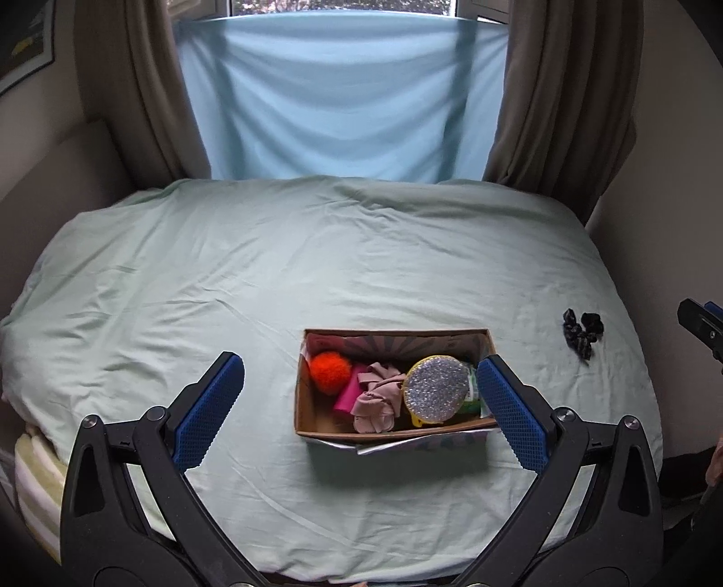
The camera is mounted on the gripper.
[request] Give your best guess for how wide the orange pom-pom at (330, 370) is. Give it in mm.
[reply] ~68 mm
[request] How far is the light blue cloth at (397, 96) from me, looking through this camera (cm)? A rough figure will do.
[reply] ~86 cm
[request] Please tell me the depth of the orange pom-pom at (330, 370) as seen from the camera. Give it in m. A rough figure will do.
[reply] ~0.42 m
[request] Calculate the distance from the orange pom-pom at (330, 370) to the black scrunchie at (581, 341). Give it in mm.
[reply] ~547 mm
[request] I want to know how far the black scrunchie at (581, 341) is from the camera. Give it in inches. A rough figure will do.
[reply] ~19 in
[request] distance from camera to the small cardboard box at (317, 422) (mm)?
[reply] ~414 mm
